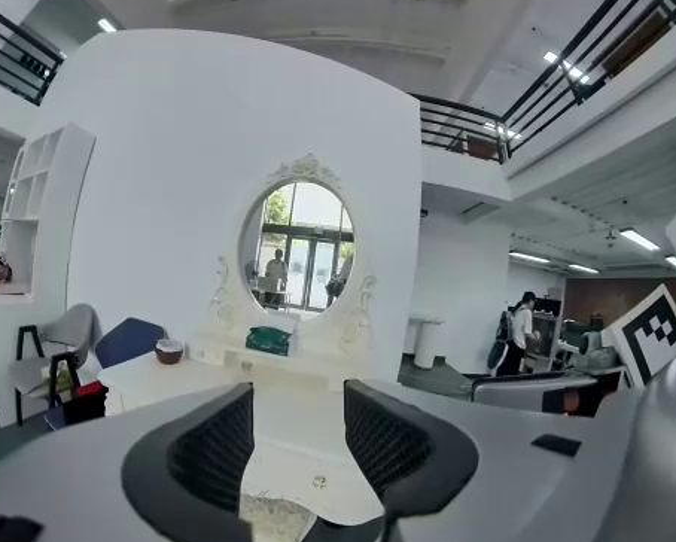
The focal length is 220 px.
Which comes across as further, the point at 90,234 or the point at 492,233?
the point at 492,233

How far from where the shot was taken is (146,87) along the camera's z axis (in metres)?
0.868

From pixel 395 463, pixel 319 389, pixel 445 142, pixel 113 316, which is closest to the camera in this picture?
pixel 395 463

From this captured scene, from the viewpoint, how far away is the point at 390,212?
858 mm

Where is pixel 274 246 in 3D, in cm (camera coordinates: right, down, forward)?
(-24.9, -9.9, 86.2)

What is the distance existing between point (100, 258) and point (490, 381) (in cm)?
158.4

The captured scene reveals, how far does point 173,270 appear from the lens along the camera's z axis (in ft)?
2.691

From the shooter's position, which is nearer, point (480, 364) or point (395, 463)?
point (395, 463)

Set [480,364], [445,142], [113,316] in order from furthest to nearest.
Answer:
[480,364]
[445,142]
[113,316]

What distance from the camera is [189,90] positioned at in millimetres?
864

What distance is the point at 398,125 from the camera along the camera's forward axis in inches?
34.93

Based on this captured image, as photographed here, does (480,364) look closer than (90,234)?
No

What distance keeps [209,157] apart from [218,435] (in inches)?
43.43

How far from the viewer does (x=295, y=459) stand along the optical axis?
1.286 ft

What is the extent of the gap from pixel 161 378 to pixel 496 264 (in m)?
4.279

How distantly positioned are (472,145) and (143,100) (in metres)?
3.397

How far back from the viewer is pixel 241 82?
86.2cm

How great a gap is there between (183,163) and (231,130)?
0.277m

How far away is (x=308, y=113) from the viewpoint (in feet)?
2.793

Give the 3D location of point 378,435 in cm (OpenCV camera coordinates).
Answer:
(1.7, 6.0, 7.3)

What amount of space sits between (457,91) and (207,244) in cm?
390.1

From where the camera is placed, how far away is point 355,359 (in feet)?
2.613

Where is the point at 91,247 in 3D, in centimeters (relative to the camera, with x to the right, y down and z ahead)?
(-140.0, -14.5, 82.6)
